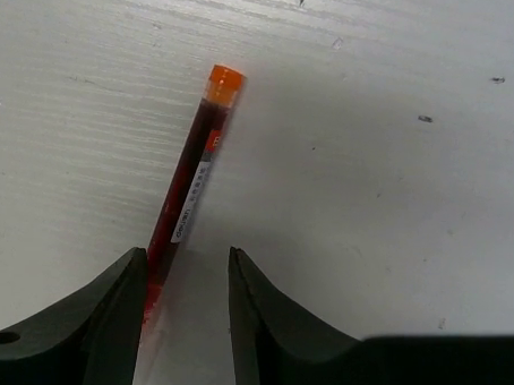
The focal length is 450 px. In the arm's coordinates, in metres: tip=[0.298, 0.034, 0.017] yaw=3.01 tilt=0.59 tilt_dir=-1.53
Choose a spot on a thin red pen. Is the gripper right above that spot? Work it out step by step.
Thin red pen: at (188, 173)
Going straight down, the gripper lands at: (189, 249)
Error right in the image ≈ 0.000 m
Error up in the image ≈ 0.028 m
Image right, in the arm's axes = (cos(yaw), sin(yaw)) = (cos(3.01), sin(3.01)) = (-0.991, 0.131)
Image up, in the arm's axes = (-sin(yaw), cos(yaw)) = (-0.131, -0.991)
Move = error right · image right + error up · image up = 0.000 · (-0.991, 0.131) + 0.028 · (-0.131, -0.991) = (-0.004, -0.028) m
New position = tip + move = (0.298, 0.034) + (-0.004, -0.028) = (0.294, 0.006) m
Distance to move = √((-0.004)² + (-0.028)²) = 0.028 m
Lined up (within 0.02 m)? 0.028 ≥ 0.02, so no
